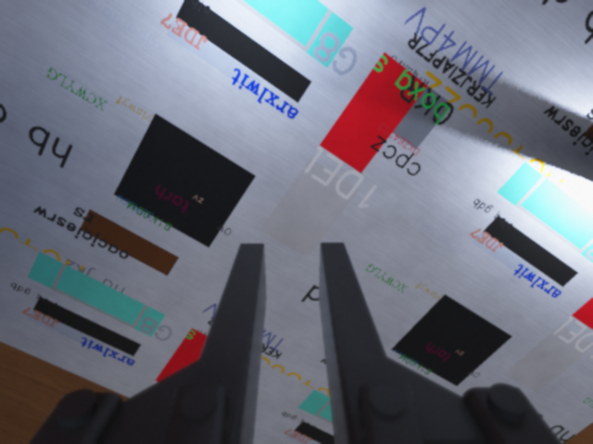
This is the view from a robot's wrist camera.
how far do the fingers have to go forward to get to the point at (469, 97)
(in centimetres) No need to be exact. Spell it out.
Thirty-two centimetres
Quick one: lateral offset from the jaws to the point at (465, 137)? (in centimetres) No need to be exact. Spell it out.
Right eighteen centimetres
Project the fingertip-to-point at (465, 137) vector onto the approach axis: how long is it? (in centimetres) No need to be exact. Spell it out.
Thirty-two centimetres
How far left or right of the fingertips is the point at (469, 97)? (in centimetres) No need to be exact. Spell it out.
Right eighteen centimetres
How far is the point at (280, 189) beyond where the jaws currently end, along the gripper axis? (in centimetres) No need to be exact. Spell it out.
Thirty-two centimetres
